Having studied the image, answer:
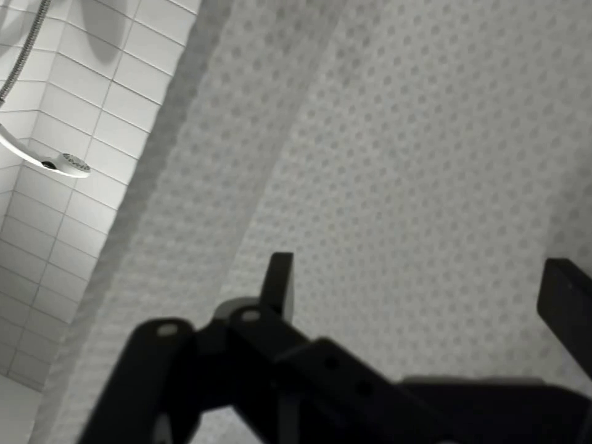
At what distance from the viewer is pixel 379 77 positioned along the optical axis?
19.6 cm

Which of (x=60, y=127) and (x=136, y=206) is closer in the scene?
(x=136, y=206)

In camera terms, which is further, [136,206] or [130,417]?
[136,206]

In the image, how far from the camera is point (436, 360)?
0.19 m

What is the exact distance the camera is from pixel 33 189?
3.984ft

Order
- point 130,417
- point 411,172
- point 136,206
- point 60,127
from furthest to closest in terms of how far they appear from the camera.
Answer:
point 60,127
point 411,172
point 136,206
point 130,417

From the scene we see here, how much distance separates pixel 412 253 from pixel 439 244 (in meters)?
0.01

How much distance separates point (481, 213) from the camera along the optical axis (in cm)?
18.2

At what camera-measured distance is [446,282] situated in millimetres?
190

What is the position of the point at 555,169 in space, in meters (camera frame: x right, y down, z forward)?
(0.099, -0.020, 0.165)

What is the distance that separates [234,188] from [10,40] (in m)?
1.01

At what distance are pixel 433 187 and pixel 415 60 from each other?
0.181ft

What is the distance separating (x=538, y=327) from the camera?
0.554 feet

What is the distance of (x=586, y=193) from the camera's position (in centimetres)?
15.9

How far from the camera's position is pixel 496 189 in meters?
0.18

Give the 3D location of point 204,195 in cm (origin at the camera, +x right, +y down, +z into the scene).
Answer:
(-3.6, -1.0, 18.2)

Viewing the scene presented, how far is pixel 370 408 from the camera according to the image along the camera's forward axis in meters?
0.08

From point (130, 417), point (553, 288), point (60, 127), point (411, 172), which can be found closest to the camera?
point (130, 417)

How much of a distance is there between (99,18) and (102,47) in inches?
2.47

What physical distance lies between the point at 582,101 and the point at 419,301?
10.3cm

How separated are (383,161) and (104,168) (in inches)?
43.27

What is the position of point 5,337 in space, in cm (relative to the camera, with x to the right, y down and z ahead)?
(-81.4, 32.5, 135.3)

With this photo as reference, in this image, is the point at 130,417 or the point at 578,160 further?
the point at 578,160
